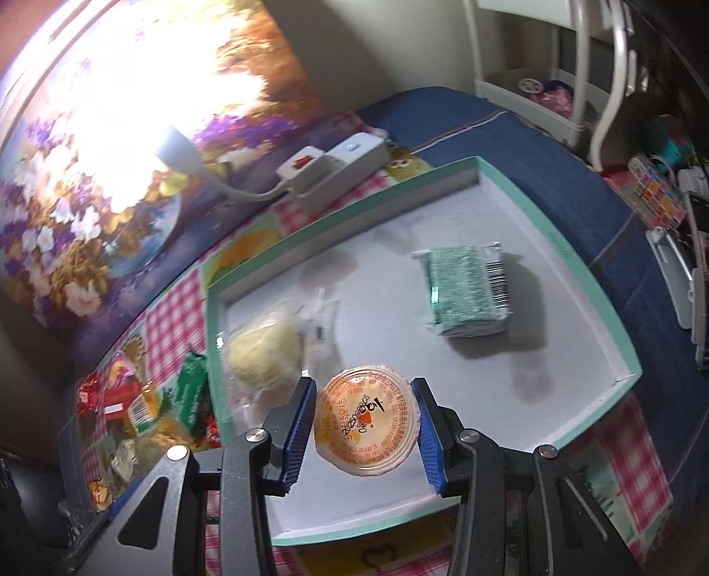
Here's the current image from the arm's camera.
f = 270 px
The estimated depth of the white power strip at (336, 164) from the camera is 10 in.
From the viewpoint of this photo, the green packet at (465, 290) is 6 in away.
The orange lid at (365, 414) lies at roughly 4 in from the camera.
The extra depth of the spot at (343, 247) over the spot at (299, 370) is 2 in.
